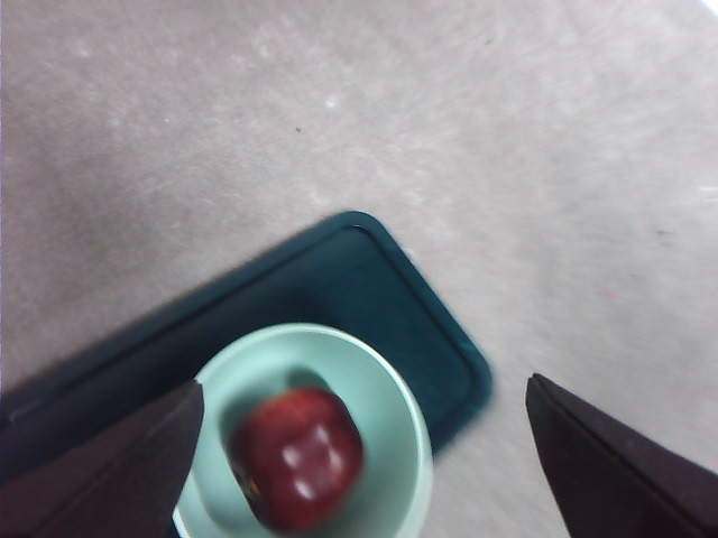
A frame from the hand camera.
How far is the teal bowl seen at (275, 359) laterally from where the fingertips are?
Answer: It's 2.0in left.
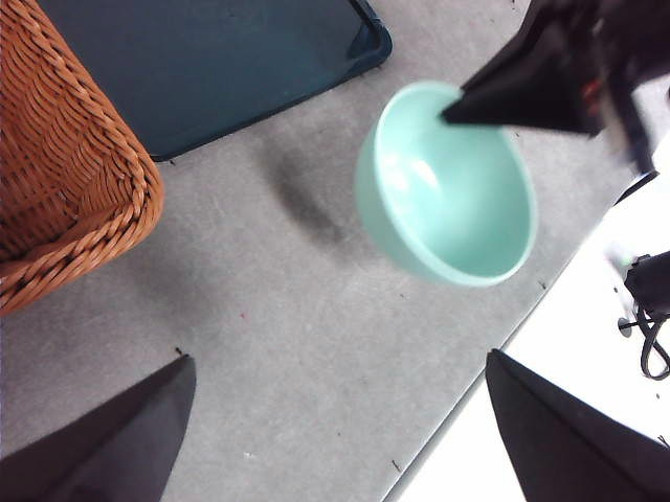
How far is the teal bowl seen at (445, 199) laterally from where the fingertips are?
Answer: It's 2.9in right.
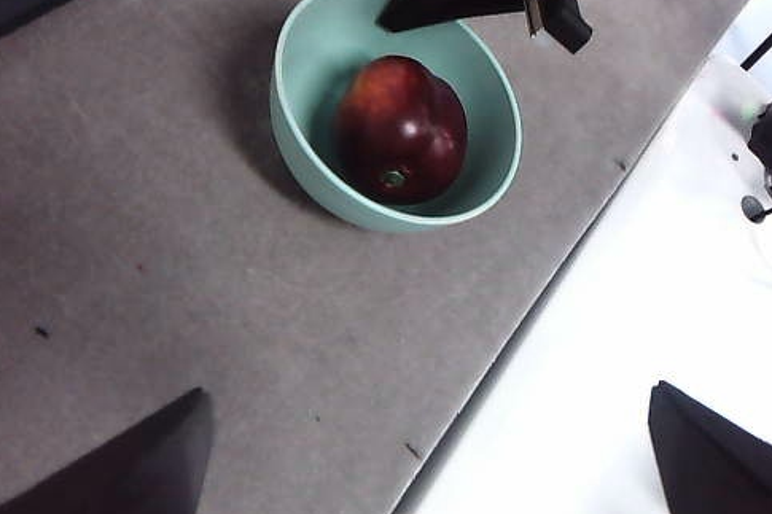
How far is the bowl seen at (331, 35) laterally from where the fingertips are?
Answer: It's 1.9in left.
